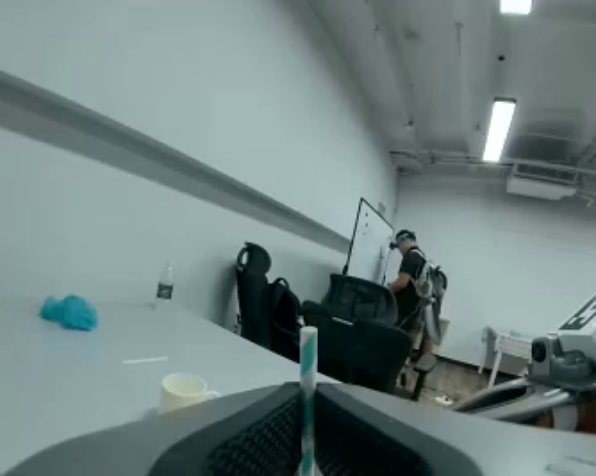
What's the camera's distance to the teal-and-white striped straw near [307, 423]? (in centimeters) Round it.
10 cm or so.
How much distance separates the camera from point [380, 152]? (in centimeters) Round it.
376 cm.
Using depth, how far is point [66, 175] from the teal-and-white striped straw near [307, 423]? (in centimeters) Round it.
Estimated: 131 cm.
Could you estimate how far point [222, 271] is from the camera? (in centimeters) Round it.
About 175 cm.
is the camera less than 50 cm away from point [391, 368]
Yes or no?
No
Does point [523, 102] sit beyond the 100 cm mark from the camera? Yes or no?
Yes
